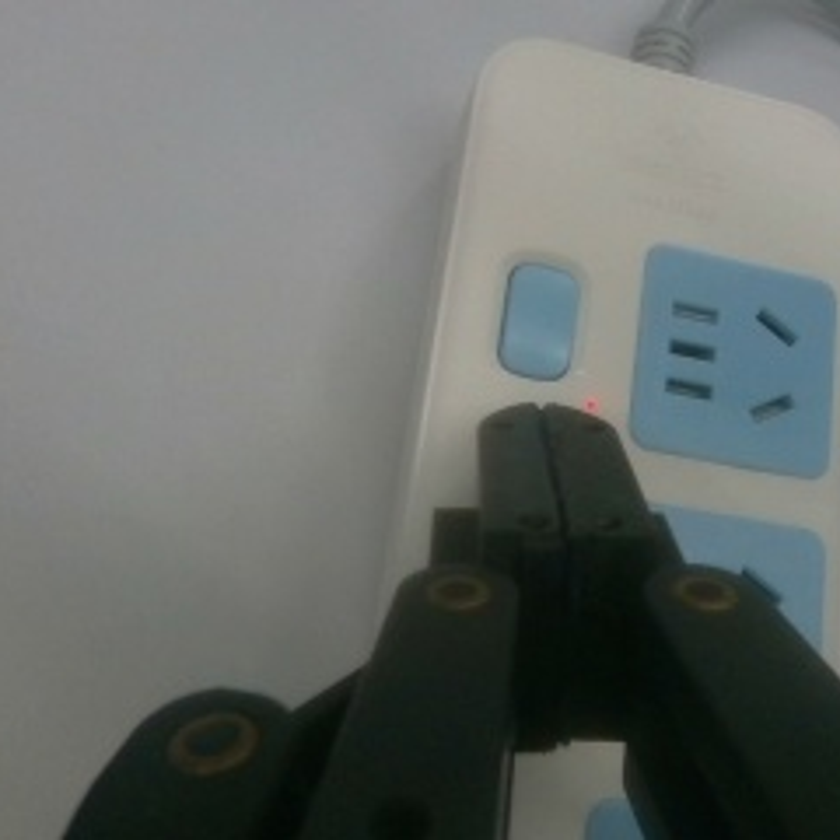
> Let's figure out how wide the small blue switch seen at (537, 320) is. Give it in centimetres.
1.2 centimetres
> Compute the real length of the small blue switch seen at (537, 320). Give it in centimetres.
1.8 centimetres
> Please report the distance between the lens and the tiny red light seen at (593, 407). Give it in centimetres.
11.8 centimetres
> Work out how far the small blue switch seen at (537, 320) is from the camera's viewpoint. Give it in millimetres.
120 millimetres
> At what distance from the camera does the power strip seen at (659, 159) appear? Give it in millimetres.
129 millimetres
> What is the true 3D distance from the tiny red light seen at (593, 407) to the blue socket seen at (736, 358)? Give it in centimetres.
2.6 centimetres
